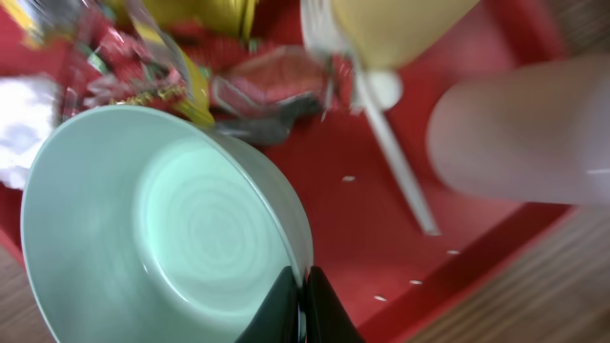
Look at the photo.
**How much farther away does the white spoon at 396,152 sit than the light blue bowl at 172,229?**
4.0 cm.

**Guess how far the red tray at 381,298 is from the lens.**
18.9 cm.

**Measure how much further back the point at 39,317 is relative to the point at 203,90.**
4.3 cm.

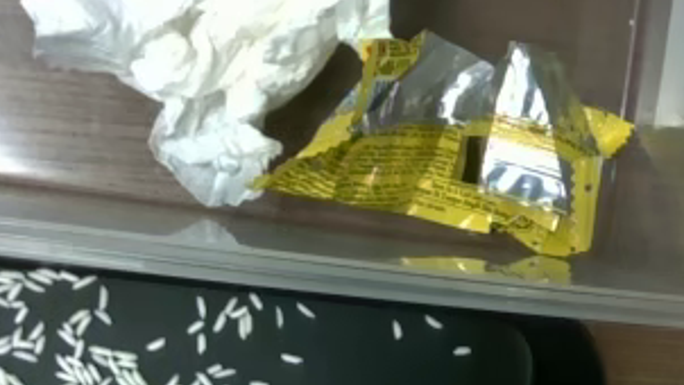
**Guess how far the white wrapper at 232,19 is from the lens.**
20.2 cm.

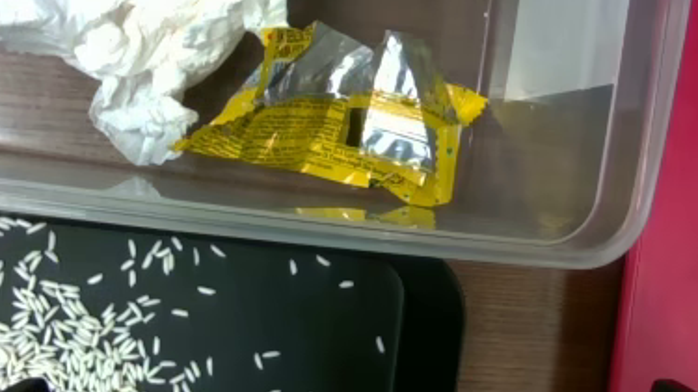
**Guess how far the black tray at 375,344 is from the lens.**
23.8 cm.

